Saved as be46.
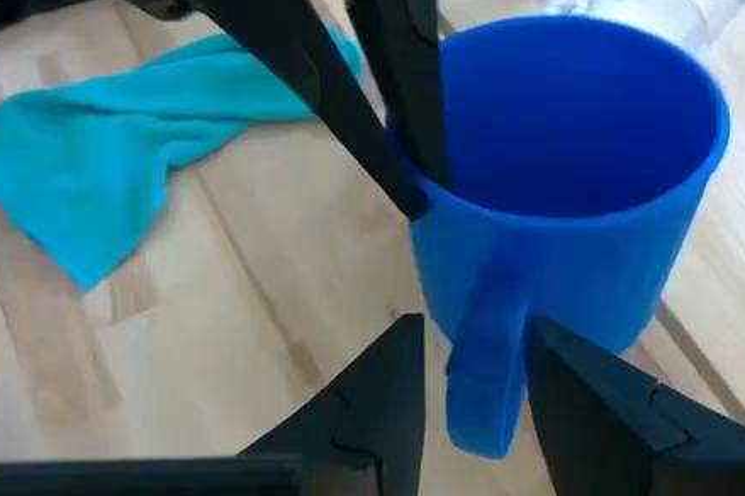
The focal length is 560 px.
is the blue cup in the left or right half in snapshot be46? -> right
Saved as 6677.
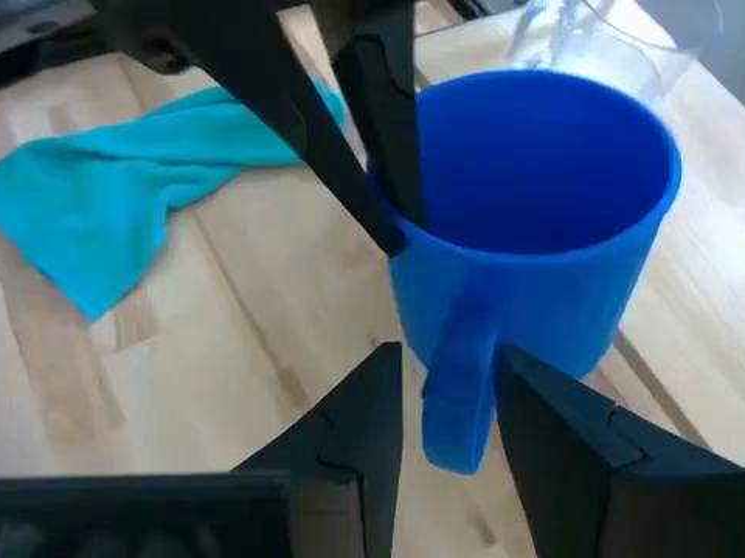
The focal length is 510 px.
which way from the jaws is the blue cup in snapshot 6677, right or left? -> right
